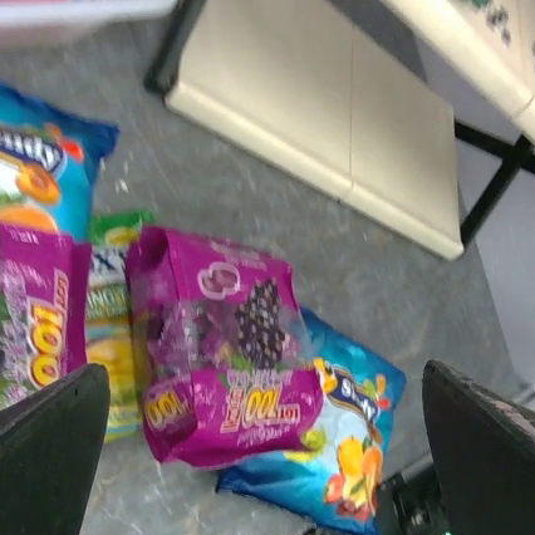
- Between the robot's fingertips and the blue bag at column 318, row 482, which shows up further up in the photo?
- the robot's fingertips
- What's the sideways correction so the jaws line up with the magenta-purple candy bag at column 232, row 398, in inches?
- 0.9 in to the left
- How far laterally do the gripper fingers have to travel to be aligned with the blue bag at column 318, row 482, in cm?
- 4.3 cm to the right
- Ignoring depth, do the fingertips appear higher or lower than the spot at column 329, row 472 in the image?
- higher
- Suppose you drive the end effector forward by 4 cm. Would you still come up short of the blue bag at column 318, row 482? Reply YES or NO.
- YES
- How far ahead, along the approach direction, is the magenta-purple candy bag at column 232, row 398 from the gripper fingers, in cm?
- 9.9 cm
